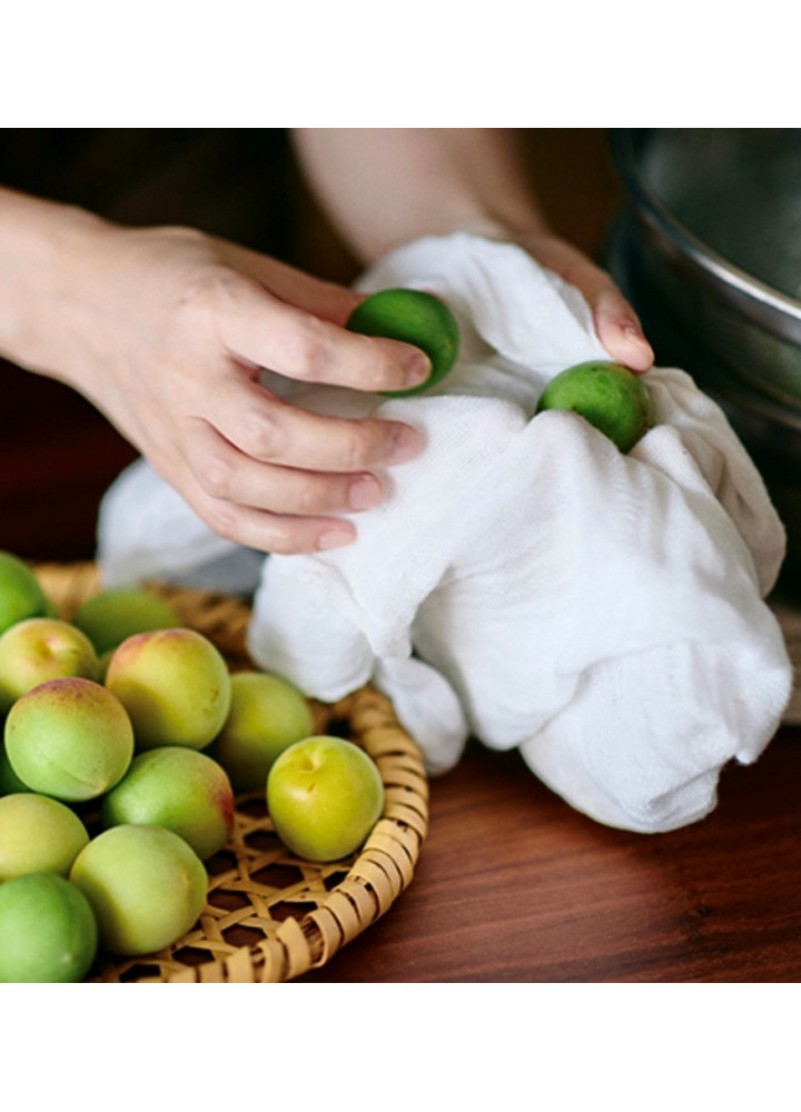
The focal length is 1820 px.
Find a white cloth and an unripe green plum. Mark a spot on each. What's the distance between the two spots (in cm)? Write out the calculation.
White cloth: pixel (527, 563), depth ~ 58.6 cm
Unripe green plum: pixel (141, 887), depth ~ 55.8 cm
Offset in the image plane ~ 15.6 cm
Depth offset = 58.6 - 55.8 = 2.8 cm
Straight-line distance = sqrt(offset in the image plane**2 + depth offset**2) = sqrt(15.6**2 + 2.8**2) = 15.8 cm
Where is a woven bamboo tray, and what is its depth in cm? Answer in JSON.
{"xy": [255, 863], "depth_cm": 61.1}
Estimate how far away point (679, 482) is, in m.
0.582
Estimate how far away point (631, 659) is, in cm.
57.4
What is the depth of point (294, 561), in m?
0.614
